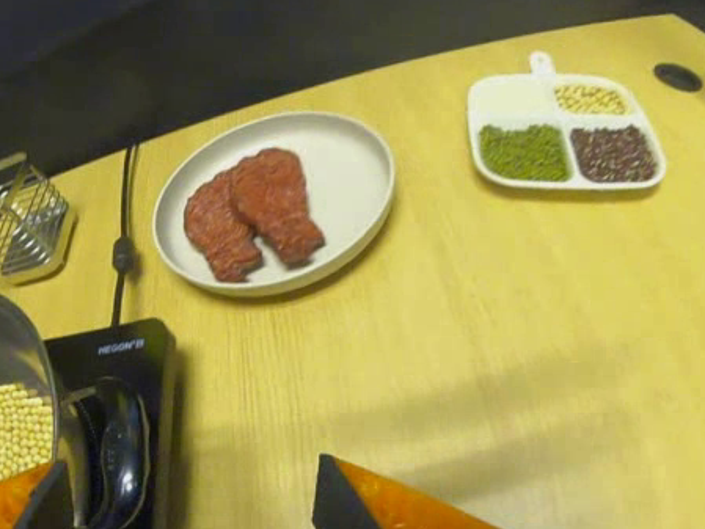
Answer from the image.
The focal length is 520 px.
<question>Give me the range from the camera to the wooden table seen at (595, 358). In centimetres, please. Number only.</question>
<answer>28.3</answer>
<question>How far away from the viewer does the point at (330, 247) sit? In centimetres, please. Number only.</question>
<answer>38.5</answer>
<question>Depth to the divided dish seen at (566, 132), please. In centimetres, please. Number only.</question>
<answer>39.7</answer>
<question>Is the point at (559, 25) located more distant from the camera compared to the point at (204, 361)? (Y/N)</question>
<answer>Y.</answer>
